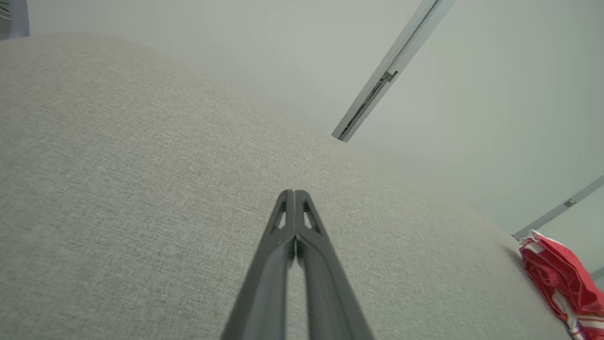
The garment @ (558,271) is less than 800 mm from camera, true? yes
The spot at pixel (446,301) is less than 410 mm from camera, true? yes
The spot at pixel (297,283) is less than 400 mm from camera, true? yes
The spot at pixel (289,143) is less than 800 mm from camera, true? yes
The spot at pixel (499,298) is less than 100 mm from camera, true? no
